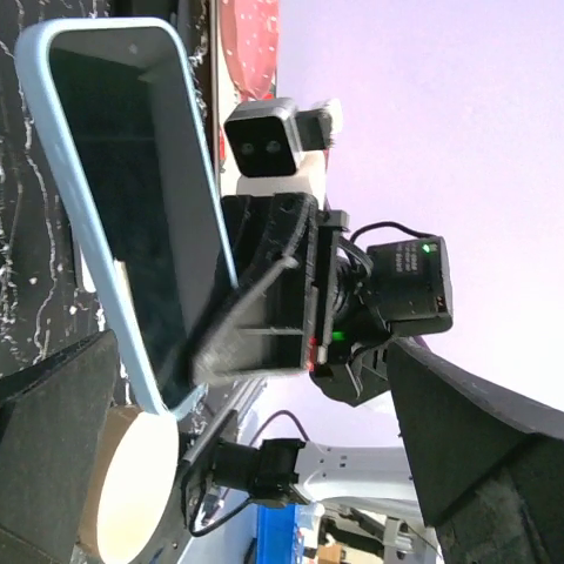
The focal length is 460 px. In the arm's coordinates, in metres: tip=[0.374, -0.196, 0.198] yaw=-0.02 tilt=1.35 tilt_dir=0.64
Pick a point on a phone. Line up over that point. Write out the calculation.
Phone: at (107, 81)
Where the gripper would land: (118, 330)
Offset right in the picture ≈ 0.009 m (measured in the arm's xy plane; from this camera angle, the point appears left of the landing spot)
Offset up in the picture ≈ 0.084 m
Picture right, in the arm's axes = (cos(yaw), sin(yaw)) = (cos(-0.02), sin(-0.02)) = (1.000, -0.020)
Picture up, in the arm's axes = (-sin(yaw), cos(yaw)) = (0.020, 1.000)
Move = offset right × picture right + offset up × picture up = 0.009 × (1.000, -0.020) + 0.084 × (0.020, 1.000) = (0.011, 0.084) m
Goal = tip + move = (0.374, -0.196) + (0.011, 0.084) = (0.385, -0.112) m
Distance to move = √(0.011² + 0.084²) = 0.085 m
Lined up before the move (within 0.02 m)? 0.085 ≥ 0.02, so no
